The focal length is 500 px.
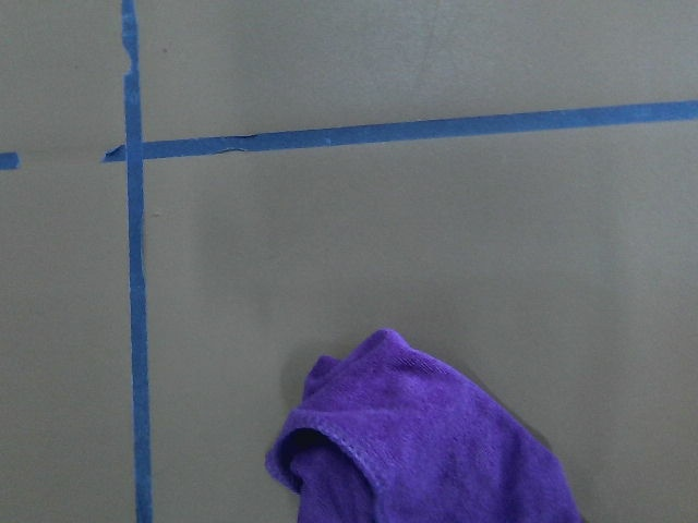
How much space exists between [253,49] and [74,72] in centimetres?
10.8

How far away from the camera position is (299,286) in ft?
0.923

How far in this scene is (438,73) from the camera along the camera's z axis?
0.277 m

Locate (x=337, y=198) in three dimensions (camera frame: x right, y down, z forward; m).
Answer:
(-0.007, -0.034, 0.281)

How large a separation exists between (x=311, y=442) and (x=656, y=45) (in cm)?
27.0

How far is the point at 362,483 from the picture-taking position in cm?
21.6

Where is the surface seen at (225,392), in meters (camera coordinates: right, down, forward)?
(-0.070, 0.075, 0.283)

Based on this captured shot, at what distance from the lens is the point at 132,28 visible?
0.294 metres

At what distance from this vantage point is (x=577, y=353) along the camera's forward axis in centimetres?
26.7

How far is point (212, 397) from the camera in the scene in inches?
11.17

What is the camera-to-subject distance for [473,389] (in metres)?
0.255

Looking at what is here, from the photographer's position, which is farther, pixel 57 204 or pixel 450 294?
pixel 57 204

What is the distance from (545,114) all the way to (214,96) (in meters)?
0.184

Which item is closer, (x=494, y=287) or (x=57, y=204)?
(x=494, y=287)

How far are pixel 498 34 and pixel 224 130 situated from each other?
0.529 feet

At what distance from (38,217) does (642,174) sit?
340 millimetres

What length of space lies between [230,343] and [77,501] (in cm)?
12.9

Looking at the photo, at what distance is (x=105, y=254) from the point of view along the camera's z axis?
0.292 metres

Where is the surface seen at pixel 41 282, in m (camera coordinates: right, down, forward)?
(-0.181, 0.013, 0.295)

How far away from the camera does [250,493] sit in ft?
0.918
